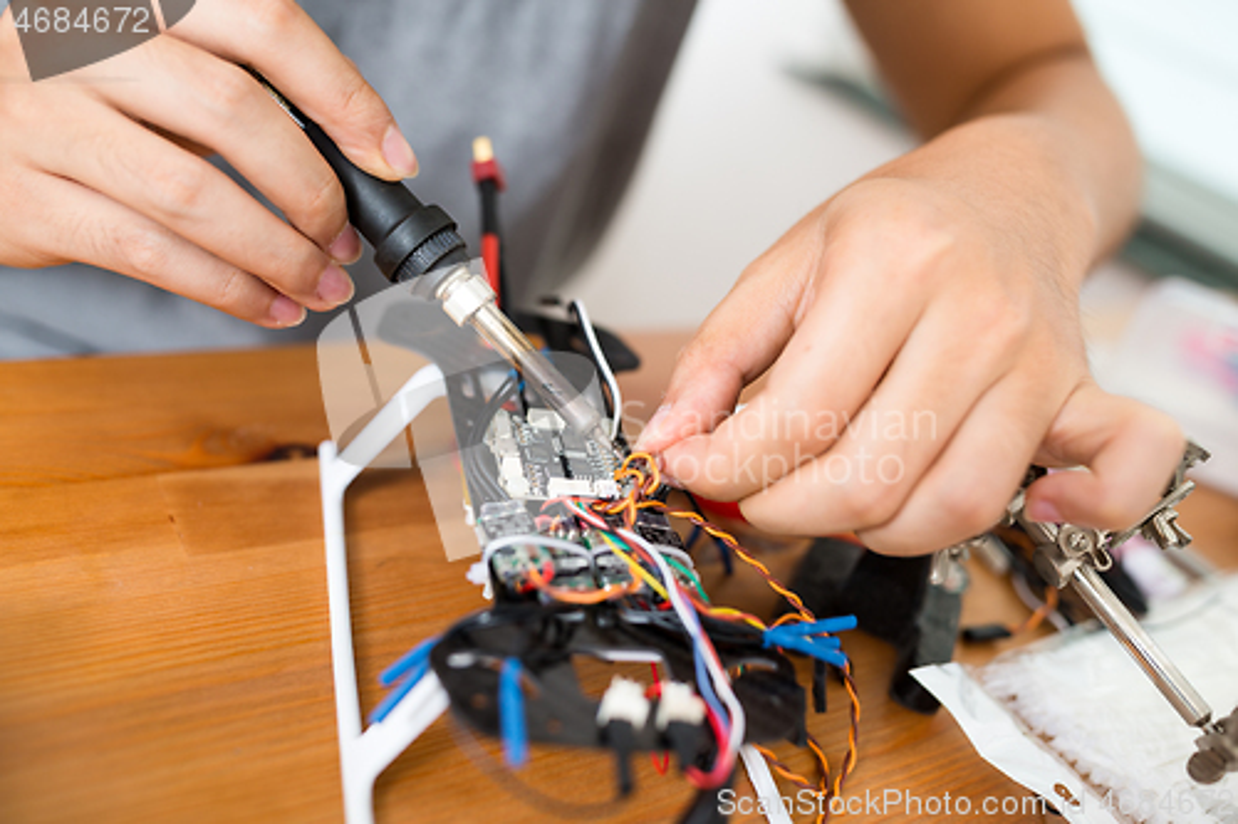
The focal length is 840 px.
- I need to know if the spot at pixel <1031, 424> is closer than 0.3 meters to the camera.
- yes
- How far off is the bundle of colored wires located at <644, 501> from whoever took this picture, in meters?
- 0.206 meters
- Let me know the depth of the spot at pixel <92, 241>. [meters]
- 0.220 meters
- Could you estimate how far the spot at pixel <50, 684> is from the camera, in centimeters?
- 17.8 centimeters
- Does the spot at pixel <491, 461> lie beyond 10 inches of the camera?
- no
